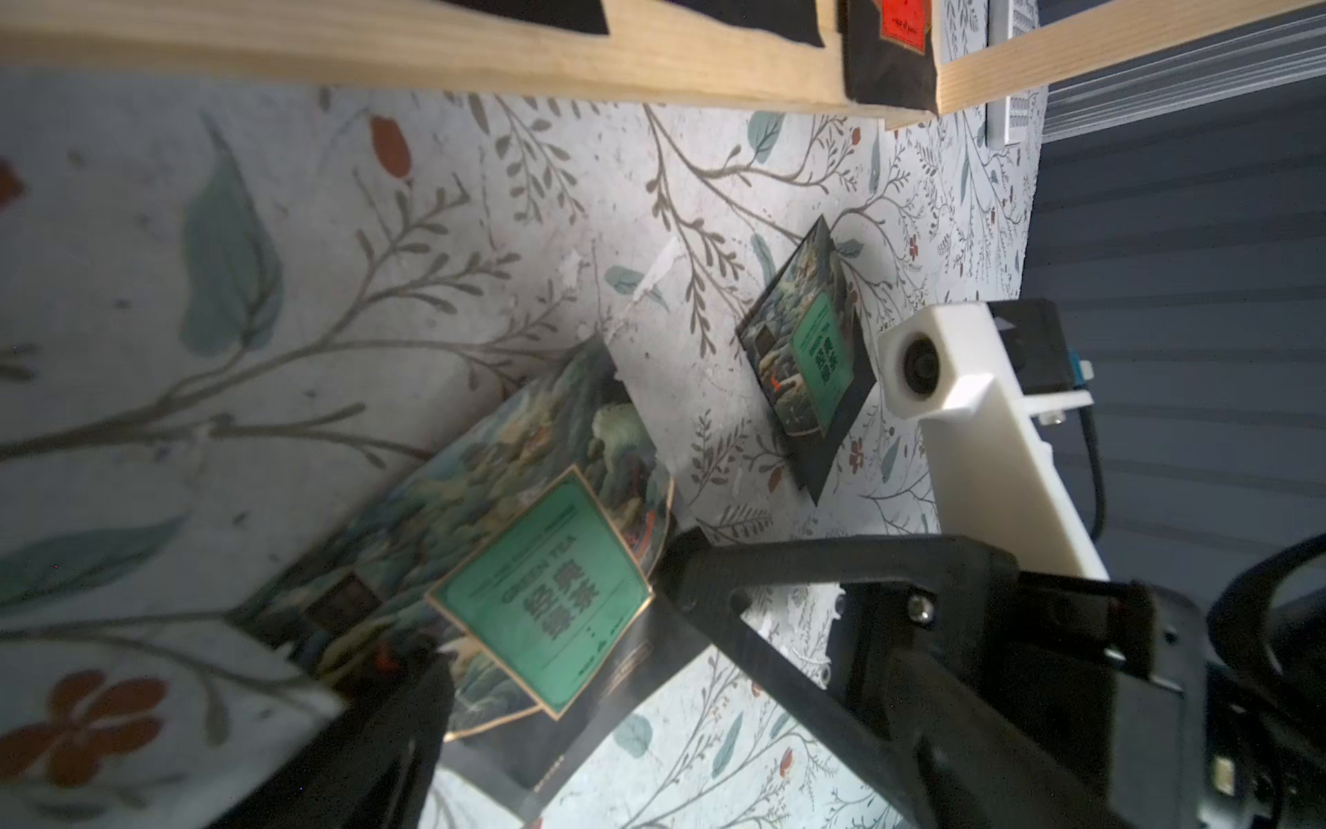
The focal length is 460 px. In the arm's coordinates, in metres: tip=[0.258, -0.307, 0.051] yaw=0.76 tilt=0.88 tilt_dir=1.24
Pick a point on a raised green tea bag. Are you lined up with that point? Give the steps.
Raised green tea bag: at (530, 595)
Where the gripper would land if lowered vertically: (574, 620)
Offset right in the image ≈ -0.012 m
Offset up in the image ≈ 0.010 m
Image right, in the arm's axes = (cos(yaw), sin(yaw)) = (cos(0.76), sin(0.76)) = (0.725, 0.689)
Image up, in the arm's axes = (-sin(yaw), cos(yaw)) = (-0.689, 0.725)
Move = offset right · image right + offset up · image up = -0.012 · (0.725, 0.689) + 0.010 · (-0.689, 0.725) = (-0.016, -0.001) m
New position = tip + move = (0.258, -0.307) + (-0.016, -0.001) = (0.242, -0.308) m
Distance to move = √((-0.016)² + (-0.001)²) = 0.016 m
Lined up (within 0.02 m)? 0.016 < 0.02, so yes
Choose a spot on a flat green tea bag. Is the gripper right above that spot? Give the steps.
Flat green tea bag: at (806, 359)
Where the gripper would land if lowered vertically: (574, 620)
Offset right in the image ≈ 0.112 m
Offset up in the image ≈ 0.061 m
Image right, in the arm's axes = (cos(yaw), sin(yaw)) = (cos(0.76), sin(0.76)) = (0.725, 0.689)
Image up, in the arm's axes = (-sin(yaw), cos(yaw)) = (-0.689, 0.725)
Move = offset right · image right + offset up · image up = 0.112 · (0.725, 0.689) + 0.061 · (-0.689, 0.725) = (0.039, 0.121) m
New position = tip + move = (0.258, -0.307) + (0.039, 0.121) = (0.297, -0.186) m
Distance to move = √(0.039² + 0.121²) = 0.127 m
Lined up (within 0.02 m)? 0.127 ≥ 0.02, so no
